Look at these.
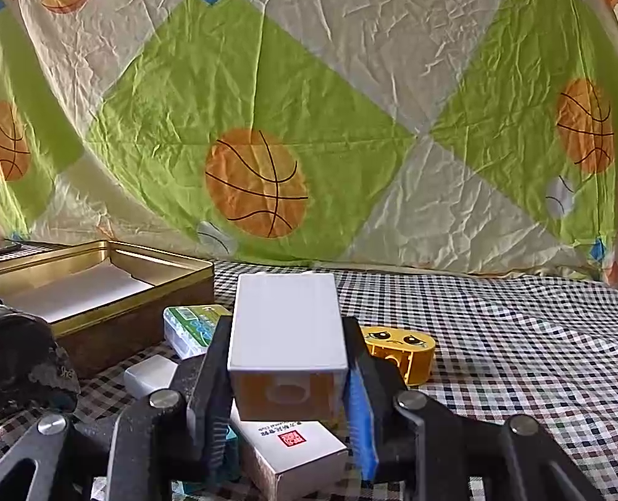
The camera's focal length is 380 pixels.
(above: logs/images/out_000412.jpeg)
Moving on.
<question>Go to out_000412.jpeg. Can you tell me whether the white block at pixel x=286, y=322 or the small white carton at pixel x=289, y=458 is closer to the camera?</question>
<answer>white block</answer>
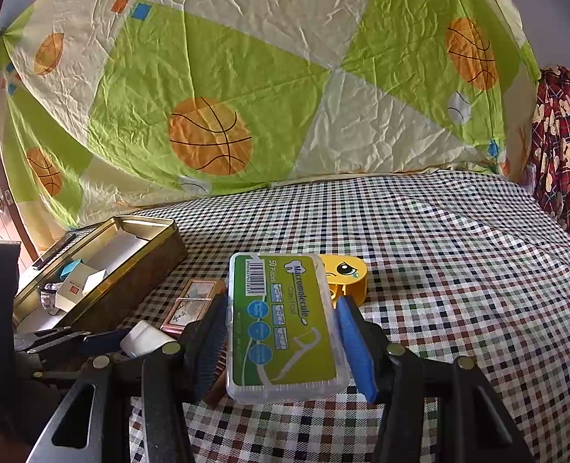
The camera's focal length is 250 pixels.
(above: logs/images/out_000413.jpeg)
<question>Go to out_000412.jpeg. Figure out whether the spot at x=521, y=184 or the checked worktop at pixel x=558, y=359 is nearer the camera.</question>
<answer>checked worktop at pixel x=558, y=359</answer>
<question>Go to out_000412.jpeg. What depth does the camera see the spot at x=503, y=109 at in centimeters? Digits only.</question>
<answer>48.9</answer>
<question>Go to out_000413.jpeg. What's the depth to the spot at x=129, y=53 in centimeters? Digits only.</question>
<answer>31.1</answer>
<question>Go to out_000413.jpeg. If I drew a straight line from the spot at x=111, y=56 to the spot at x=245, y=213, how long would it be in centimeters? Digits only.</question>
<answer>43.1</answer>
